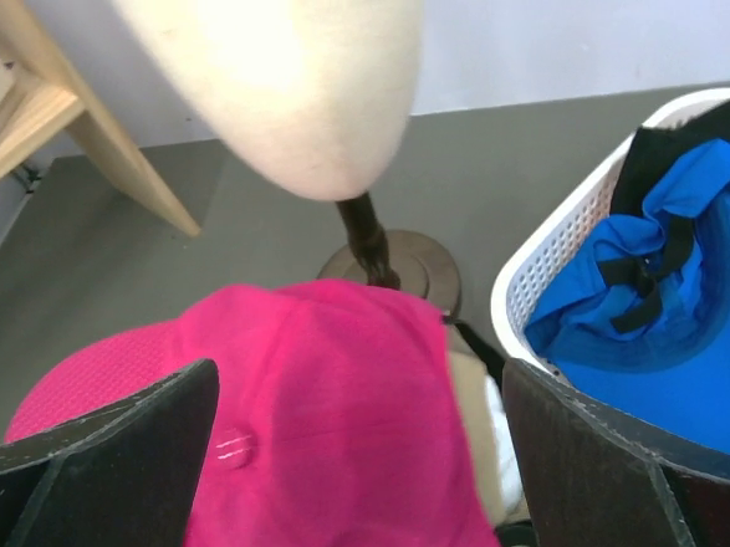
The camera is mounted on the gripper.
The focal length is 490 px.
Query: Seen from the camera, does reaching the magenta cap seen at column 323, row 435 from its right put the hand between the blue hat seen at column 670, row 337 and the magenta cap seen at column 323, row 435?
Result: yes
Query: During a right-to-left gripper sweep in the camera's view, is the blue hat seen at column 670, row 337 reached before or after the gripper's present spot?
Result: before
Query: With depth measured from the camera, does `depth(the blue hat seen at column 670, row 337) < depth(the magenta cap seen at column 323, row 435)` hold?
Result: no
